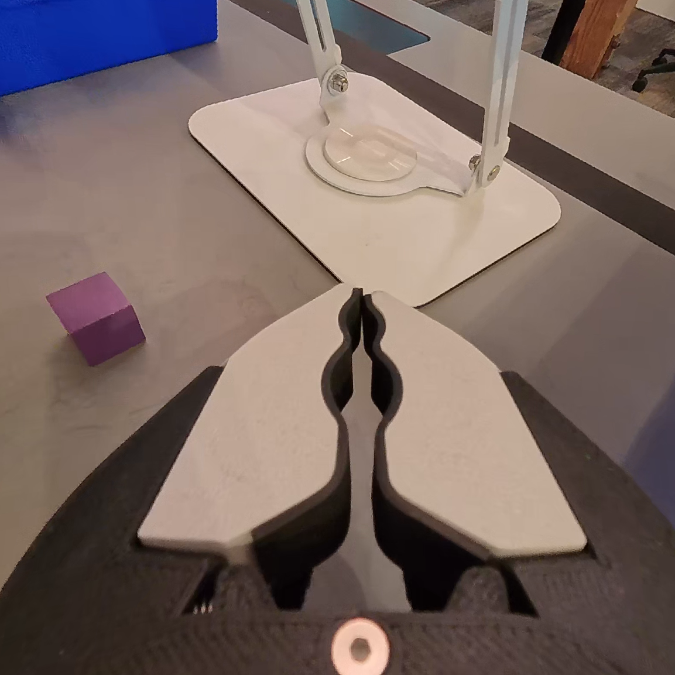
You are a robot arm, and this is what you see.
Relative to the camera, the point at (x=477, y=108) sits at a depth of 0.38m.
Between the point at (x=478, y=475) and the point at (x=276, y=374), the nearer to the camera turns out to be the point at (x=478, y=475).
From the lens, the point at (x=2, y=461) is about 0.18m away.
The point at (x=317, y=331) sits 0.11m from the camera.
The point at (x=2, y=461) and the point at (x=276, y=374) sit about 0.15m from each other.
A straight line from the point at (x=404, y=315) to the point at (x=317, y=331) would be 0.02m long.
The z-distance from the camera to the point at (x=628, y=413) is 0.21m.
